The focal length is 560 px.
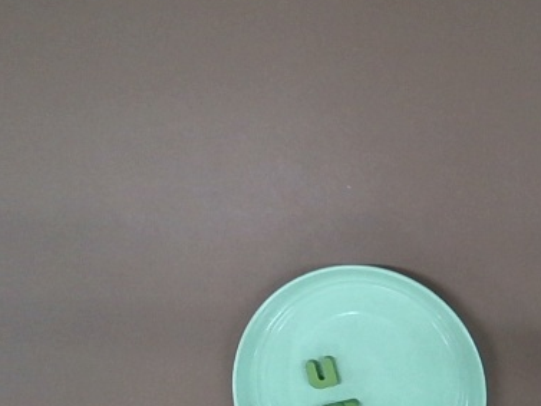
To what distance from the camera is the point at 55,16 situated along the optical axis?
0.529 metres

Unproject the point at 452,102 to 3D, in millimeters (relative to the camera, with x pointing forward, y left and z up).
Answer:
(425, -141, 78)

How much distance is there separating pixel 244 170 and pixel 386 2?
0.174 metres

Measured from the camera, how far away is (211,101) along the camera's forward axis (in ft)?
1.587

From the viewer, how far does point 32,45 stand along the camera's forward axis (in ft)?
1.756

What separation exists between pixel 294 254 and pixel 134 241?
0.474 feet

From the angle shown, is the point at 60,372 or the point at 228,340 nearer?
the point at 228,340

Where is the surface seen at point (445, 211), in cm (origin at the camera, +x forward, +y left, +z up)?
(42.4, -13.7, -0.6)

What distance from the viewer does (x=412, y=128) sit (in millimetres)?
434

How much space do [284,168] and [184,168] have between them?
88mm

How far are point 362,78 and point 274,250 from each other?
0.156m

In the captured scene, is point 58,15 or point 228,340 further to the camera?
point 58,15

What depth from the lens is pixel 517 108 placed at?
410 mm

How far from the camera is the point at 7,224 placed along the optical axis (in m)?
0.540

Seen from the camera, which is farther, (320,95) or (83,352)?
(83,352)

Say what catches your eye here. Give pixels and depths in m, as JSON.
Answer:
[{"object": "green plate", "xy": [441, 339], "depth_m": 0.413}]

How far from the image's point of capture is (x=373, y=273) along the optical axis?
1.361 feet

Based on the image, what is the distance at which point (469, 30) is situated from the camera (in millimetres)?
423
